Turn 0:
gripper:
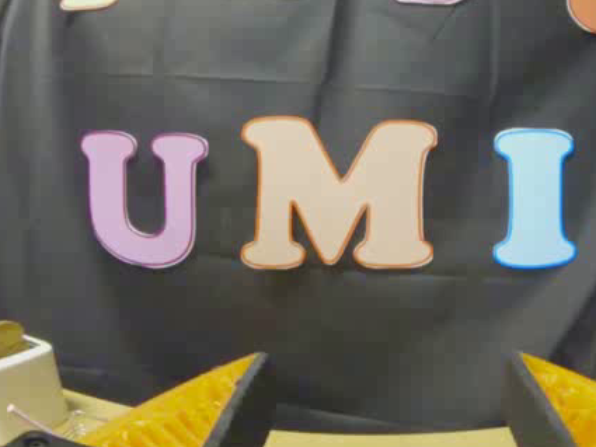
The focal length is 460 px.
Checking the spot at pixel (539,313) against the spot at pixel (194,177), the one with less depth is the spot at pixel (539,313).
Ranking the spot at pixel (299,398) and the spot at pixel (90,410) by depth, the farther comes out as the spot at pixel (299,398).
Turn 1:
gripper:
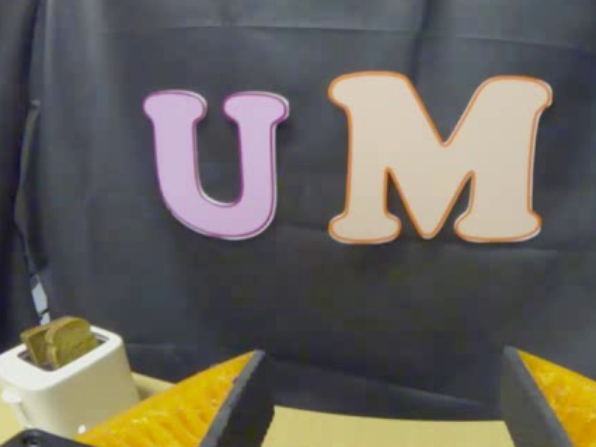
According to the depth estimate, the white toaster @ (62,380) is 533 millimetres from the camera.
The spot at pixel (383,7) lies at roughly 658 millimetres from the camera.
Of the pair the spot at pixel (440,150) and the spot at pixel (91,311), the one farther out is the spot at pixel (91,311).
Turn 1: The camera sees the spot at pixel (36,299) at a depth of 1111 millimetres.
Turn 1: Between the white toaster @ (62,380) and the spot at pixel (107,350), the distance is 108 millimetres.
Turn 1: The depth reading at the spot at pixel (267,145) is 783 millimetres.
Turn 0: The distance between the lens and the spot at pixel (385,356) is 795 millimetres.
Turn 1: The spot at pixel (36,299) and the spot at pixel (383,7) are 1166 millimetres apart.
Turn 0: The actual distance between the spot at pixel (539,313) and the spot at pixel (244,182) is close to 598 millimetres.
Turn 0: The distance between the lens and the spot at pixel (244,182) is 848 millimetres.
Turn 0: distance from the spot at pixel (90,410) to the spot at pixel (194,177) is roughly 545 millimetres
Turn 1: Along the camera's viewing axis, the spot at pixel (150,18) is 827 millimetres out.
